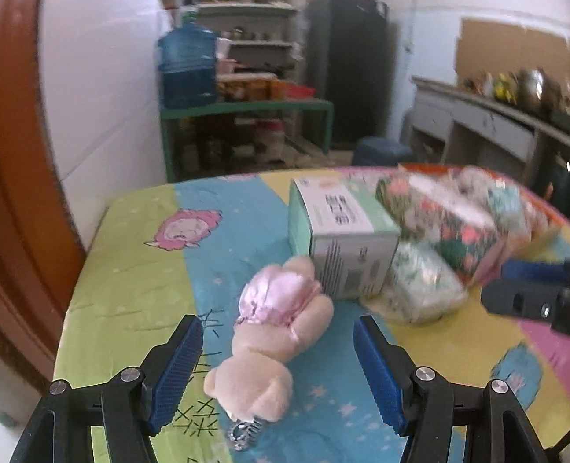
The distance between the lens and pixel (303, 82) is 2.388 metres.
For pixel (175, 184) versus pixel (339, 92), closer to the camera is pixel (175, 184).
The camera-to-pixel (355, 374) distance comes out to 0.153 metres.
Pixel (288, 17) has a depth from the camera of 1.959 metres.
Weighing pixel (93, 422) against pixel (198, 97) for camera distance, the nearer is pixel (93, 422).
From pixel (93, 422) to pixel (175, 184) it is 0.368 metres.
